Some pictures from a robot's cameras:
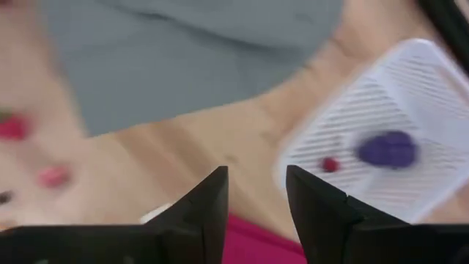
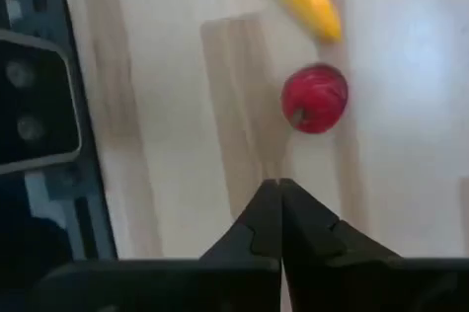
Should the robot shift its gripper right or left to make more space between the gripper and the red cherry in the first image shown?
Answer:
left
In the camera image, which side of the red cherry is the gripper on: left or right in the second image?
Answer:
left
